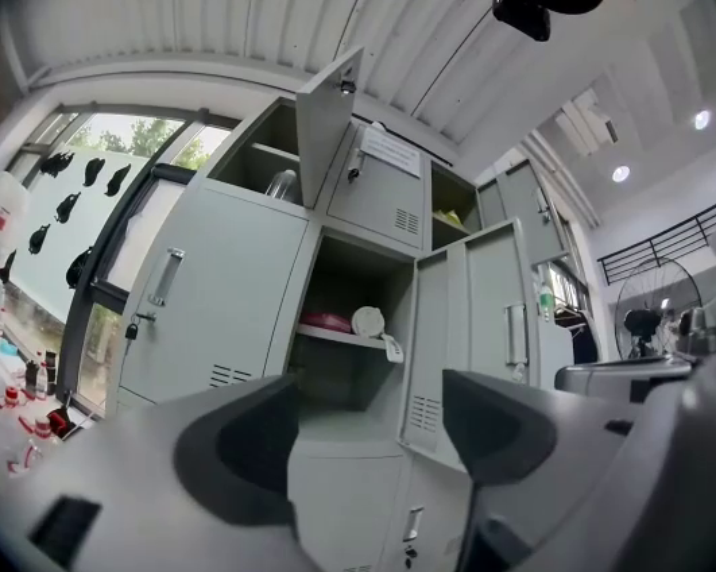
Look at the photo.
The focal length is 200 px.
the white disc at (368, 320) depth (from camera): 52.8 centimeters
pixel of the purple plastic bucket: not in view
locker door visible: yes
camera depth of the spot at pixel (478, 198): 71.4 centimeters
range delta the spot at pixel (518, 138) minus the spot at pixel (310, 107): 81.7 centimeters
